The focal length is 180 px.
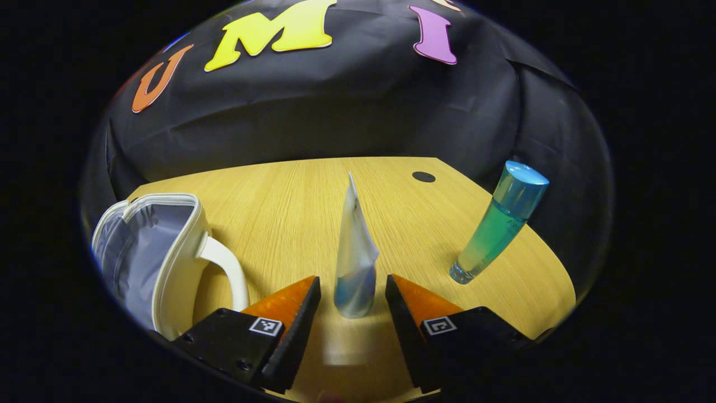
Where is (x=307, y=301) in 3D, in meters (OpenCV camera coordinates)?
(-0.032, 0.073, 0.096)

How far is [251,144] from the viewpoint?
0.369 meters

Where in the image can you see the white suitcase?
(185,263)

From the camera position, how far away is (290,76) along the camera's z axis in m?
0.282

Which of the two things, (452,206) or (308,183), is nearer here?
(452,206)

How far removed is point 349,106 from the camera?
0.359 metres

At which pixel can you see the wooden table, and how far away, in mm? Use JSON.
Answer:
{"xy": [279, 212], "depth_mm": 240}

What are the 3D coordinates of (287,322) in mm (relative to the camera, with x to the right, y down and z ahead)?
(-38, 73, 70)

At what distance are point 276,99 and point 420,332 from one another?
0.478m

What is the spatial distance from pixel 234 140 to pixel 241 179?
0.433ft

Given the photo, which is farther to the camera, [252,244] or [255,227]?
[255,227]

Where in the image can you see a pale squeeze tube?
[353,252]

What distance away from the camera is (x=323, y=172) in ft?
1.187

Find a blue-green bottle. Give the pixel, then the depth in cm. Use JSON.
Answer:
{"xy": [494, 224], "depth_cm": 10.1}

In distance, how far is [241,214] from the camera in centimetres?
23.4

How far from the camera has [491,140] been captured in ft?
1.451

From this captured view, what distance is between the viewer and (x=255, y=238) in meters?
0.193

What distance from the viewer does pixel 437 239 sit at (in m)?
0.203

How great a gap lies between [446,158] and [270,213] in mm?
507

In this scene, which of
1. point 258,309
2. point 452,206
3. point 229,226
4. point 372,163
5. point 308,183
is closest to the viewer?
point 258,309

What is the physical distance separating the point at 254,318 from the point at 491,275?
8.93 inches
